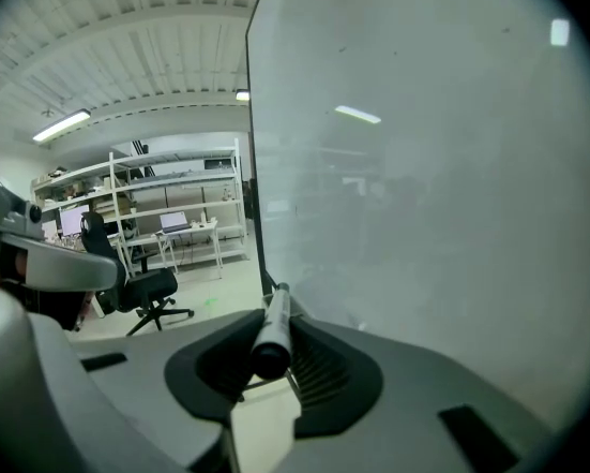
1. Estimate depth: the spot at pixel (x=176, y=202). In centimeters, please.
329.4 centimeters
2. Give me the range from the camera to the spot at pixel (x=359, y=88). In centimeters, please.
11.3 centimeters
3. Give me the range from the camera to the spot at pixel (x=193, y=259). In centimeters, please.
241.3 centimeters
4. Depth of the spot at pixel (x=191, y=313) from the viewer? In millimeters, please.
1418 millimeters
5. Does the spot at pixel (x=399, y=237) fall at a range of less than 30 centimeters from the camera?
yes
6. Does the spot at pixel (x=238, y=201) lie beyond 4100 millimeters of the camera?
no
